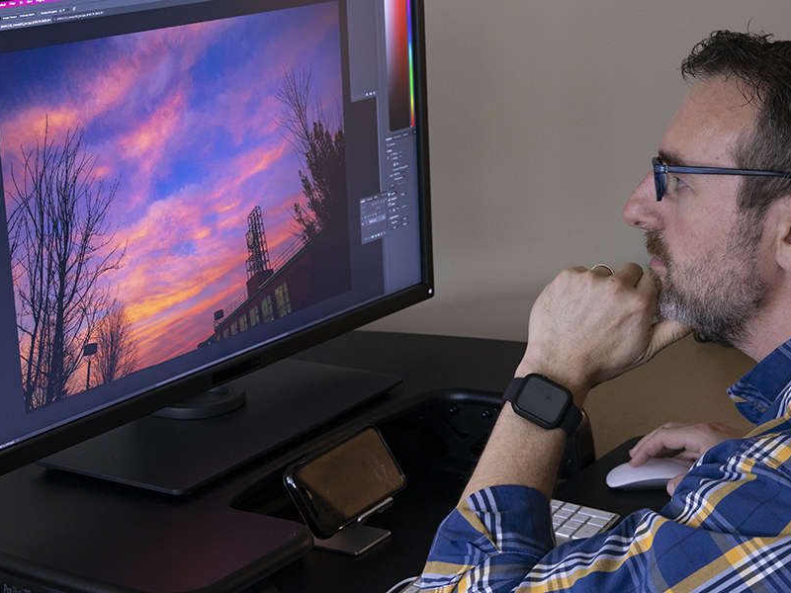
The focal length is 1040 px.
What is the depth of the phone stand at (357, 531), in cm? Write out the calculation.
Opposite edges: (314, 546), (392, 503)
True size across the line of sight ≈ 9.2 cm
Size in pixels = √((392 − 314)² + (546 − 503)²) = 89 px
Distance = focal length × true size ÷ size in pixels = 1040 × 9.2 ÷ 89 = 107.5 cm
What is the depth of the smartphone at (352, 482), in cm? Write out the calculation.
Opposite edges: (298, 508), (393, 455)
True size across the line of sight ≈ 11.2 cm
Size in pixels = √((393 − 298)² + (508 − 455)²) = 109 px
Distance = focal length × true size ÷ size in pixels = 1040 × 11.2 ÷ 109 = 106.9 cm
